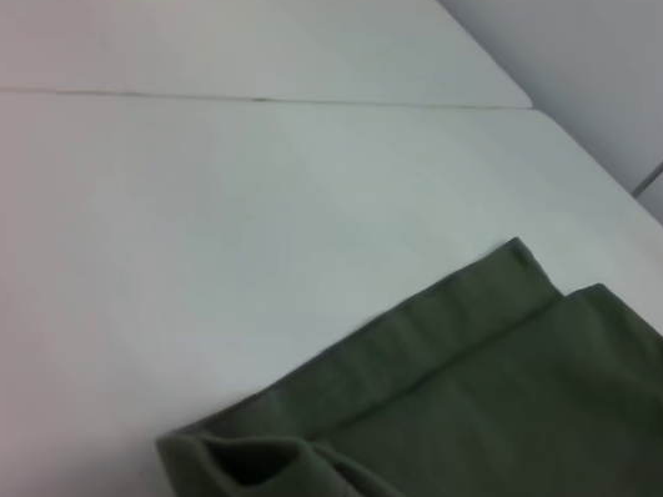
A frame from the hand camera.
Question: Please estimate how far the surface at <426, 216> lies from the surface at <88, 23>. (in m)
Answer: 0.265 m

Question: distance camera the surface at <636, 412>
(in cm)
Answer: 48.5 cm

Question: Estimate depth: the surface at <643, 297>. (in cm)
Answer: 67.4 cm

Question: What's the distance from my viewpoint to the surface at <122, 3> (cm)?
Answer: 53.4 cm

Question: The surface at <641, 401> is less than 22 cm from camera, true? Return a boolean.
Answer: False

